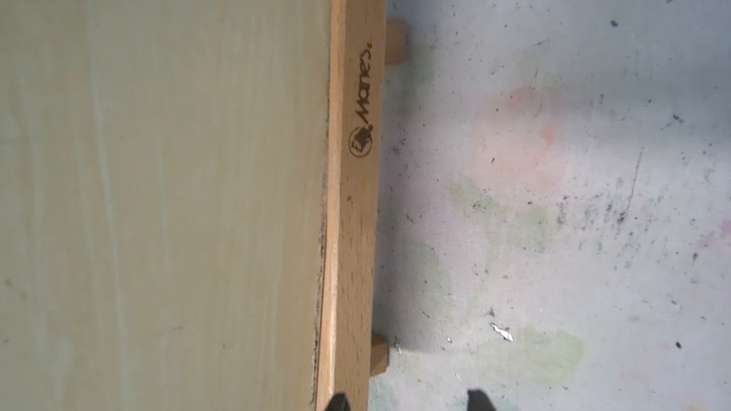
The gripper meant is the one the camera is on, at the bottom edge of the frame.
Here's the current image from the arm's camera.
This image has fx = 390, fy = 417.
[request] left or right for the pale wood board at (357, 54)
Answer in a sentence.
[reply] To grasp the pale wood board at (357, 54), the jaws have to slide left.
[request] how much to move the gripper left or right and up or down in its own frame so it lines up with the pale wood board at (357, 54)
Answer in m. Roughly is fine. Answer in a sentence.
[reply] The alignment correction needed for the pale wood board at (357, 54) in the gripper's frame is 0.02 m to the left and 0.07 m up.
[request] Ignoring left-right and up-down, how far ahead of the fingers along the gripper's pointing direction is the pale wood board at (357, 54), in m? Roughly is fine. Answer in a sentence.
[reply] In the pointing direction, the distance still to close between the jaws and the pale wood board at (357, 54) is 0.08 m.
